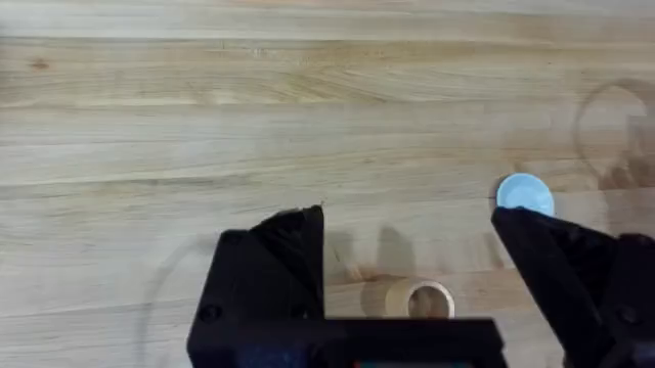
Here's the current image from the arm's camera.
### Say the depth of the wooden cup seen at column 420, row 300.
about 0.428 m

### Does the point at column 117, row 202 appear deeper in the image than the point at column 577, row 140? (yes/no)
no

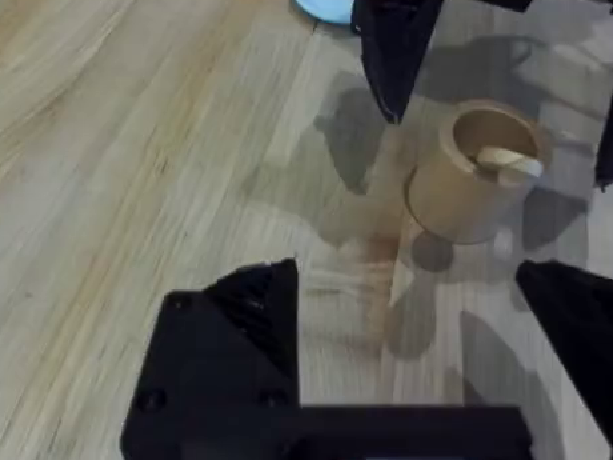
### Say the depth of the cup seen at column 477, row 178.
about 0.239 m

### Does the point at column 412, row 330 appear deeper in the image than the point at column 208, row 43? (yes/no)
no

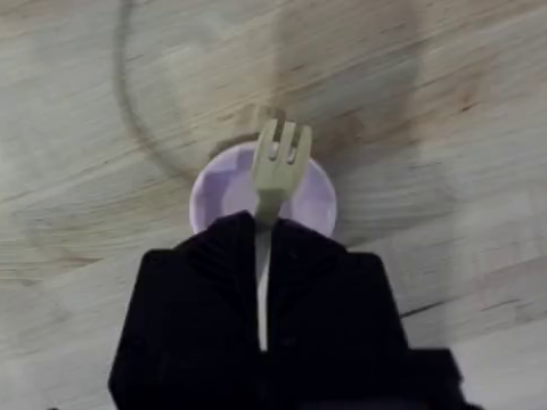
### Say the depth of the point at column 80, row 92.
about 0.210 m

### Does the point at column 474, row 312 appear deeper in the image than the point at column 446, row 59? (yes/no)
yes

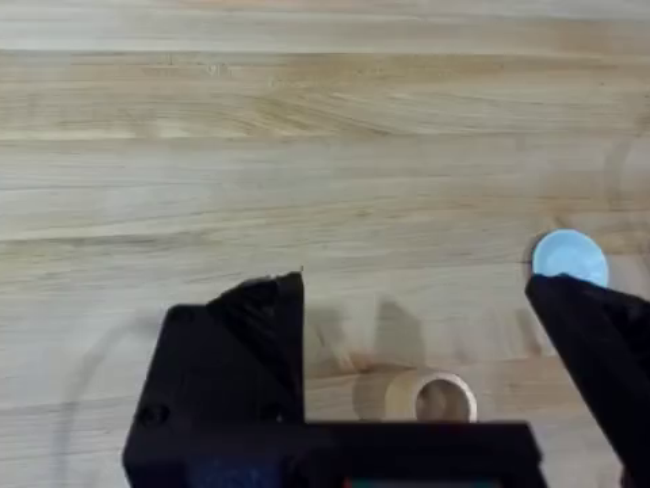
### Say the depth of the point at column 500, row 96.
about 0.534 m

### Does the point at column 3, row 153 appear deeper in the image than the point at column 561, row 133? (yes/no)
no

